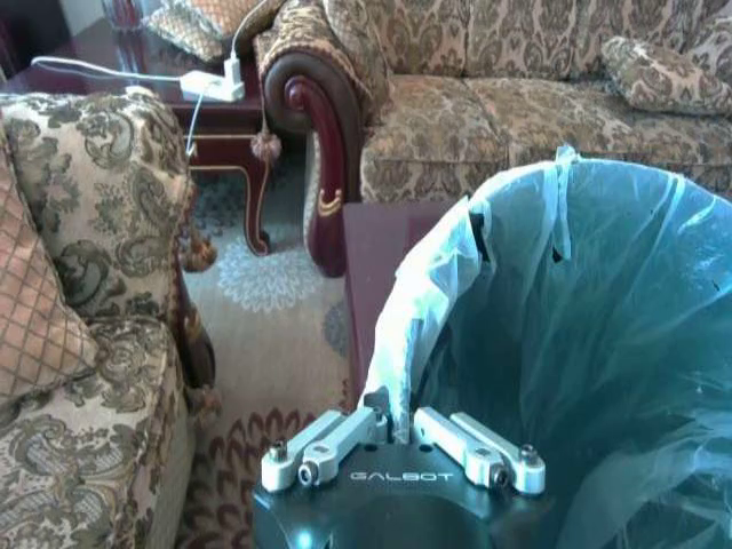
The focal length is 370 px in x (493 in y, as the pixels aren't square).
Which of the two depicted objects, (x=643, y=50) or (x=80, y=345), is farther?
(x=643, y=50)

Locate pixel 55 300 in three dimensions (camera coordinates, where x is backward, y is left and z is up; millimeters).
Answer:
(-612, 523, -30)

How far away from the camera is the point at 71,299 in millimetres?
710

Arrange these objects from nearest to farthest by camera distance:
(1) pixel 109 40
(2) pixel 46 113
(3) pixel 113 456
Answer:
(3) pixel 113 456, (2) pixel 46 113, (1) pixel 109 40

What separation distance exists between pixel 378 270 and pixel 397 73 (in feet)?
3.763

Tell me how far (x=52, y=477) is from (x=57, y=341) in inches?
6.45

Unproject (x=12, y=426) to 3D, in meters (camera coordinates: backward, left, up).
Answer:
(-0.558, 0.542, -0.170)

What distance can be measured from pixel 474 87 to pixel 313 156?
0.821 meters

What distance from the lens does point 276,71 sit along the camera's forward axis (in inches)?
45.02

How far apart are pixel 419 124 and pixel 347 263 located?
0.709 metres

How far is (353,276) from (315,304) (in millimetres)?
652

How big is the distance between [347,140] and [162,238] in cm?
68.1

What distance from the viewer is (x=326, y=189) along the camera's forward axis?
51.98 inches

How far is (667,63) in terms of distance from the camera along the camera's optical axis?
5.017ft

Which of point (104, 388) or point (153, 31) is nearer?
point (104, 388)

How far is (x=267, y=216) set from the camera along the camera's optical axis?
1626mm

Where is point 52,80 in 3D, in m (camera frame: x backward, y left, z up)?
(-1.283, 1.105, 0.508)

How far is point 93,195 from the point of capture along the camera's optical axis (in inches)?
27.47

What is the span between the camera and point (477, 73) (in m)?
1.729

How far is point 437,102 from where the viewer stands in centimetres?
146.6

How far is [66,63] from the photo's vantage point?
134.8 centimetres

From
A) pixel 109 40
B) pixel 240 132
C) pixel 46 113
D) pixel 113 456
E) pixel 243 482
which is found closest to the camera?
pixel 113 456

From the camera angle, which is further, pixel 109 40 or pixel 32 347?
pixel 109 40
